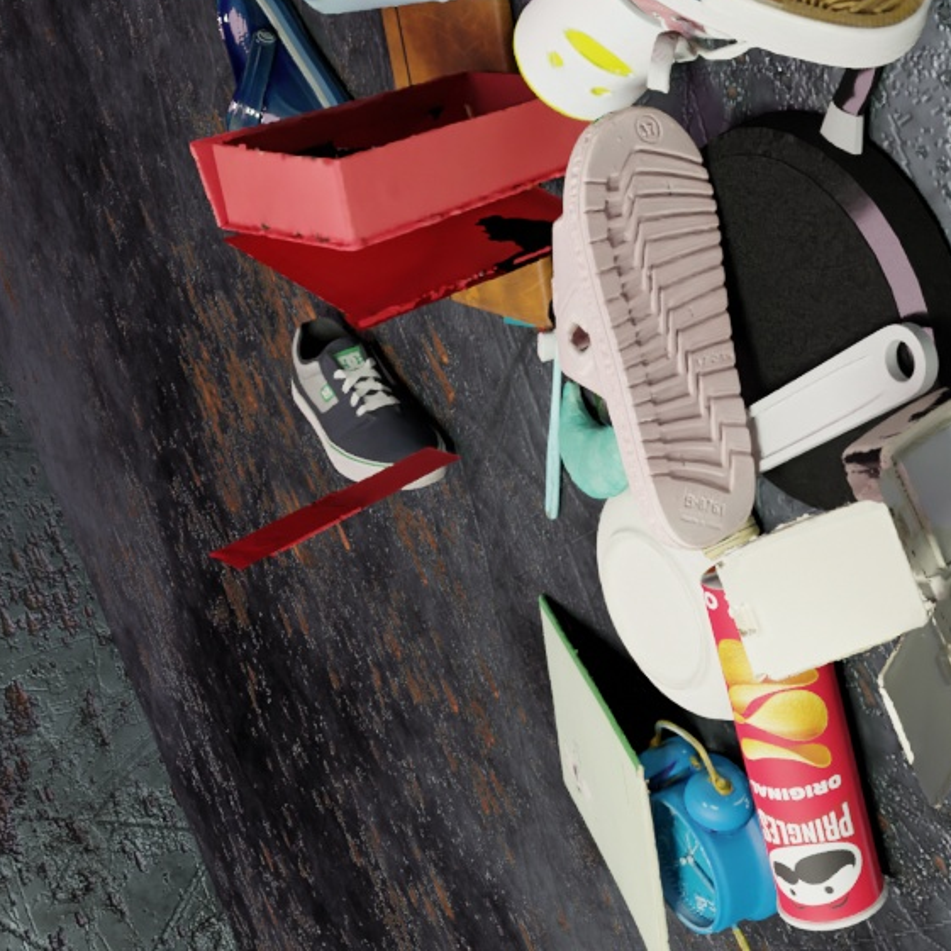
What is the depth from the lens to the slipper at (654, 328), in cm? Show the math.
Opposite edges: (612, 112), (679, 548)
Physical size parallel to the image plane ~ 23.9 cm
Size in the image = sqrt((679 - 612)**2 + (548 - 112)**2) = 441 px
Focal length ~ 1560 px
Distance = focal length * physical size / size in the image = 1560 * 23.9 / 441 = 84.5 cm
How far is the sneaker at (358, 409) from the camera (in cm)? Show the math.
Opposite edges: (308, 321), (394, 464)
Physical size parallel to the image plane ~ 14.3 cm
Size in the image = sqrt((394 - 308)**2 + (464 - 321)**2) = 167 px
Distance = focal length * physical size / size in the image = 1560 * 14.3 / 167 = 133.6 cm
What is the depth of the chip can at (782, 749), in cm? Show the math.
Opposite edges: (710, 570), (798, 928)
Physical size parallel to the image plane ~ 22.4 cm
Size in the image = sqrt((798 - 710)**2 + (928 - 570)**2) = 369 px
Distance = focal length * physical size / size in the image = 1560 * 22.4 / 369 = 94.7 cm
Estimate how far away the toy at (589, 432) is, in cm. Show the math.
Opposite edges: (569, 380), (601, 499)
Physical size parallel to the image plane ~ 8.4 cm
Size in the image = sqrt((601 - 569)**2 + (499 - 380)**2) = 123 px
Distance = focal length * physical size / size in the image = 1560 * 8.4 / 123 = 106.5 cm
